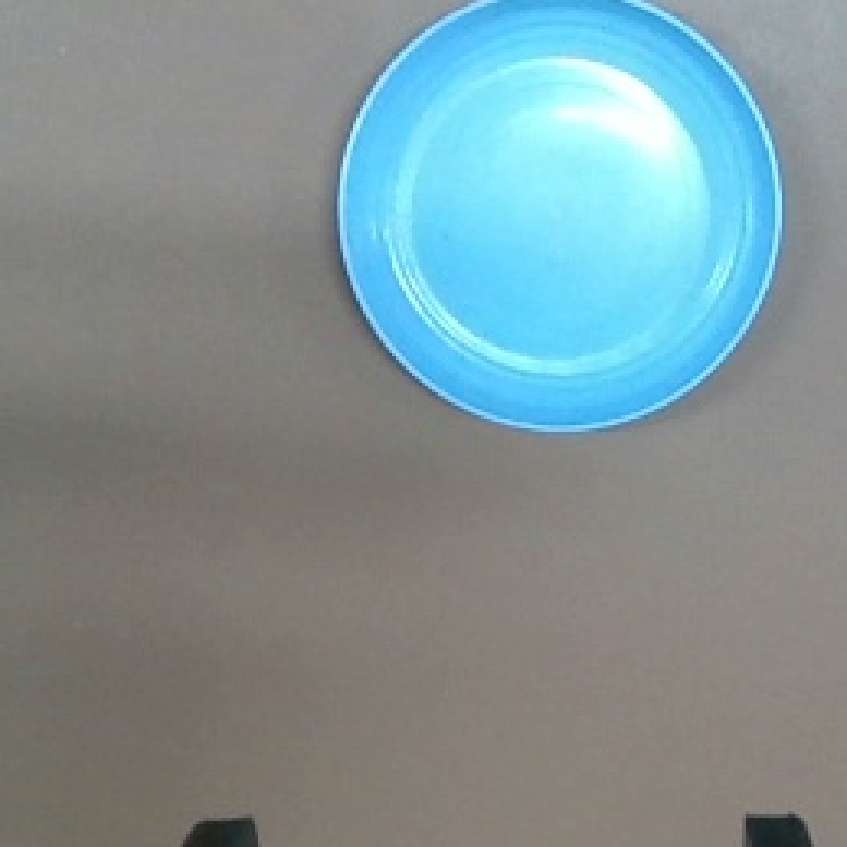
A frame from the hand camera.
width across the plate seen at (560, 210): 19.8 centimetres
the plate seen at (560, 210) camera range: 57.8 centimetres
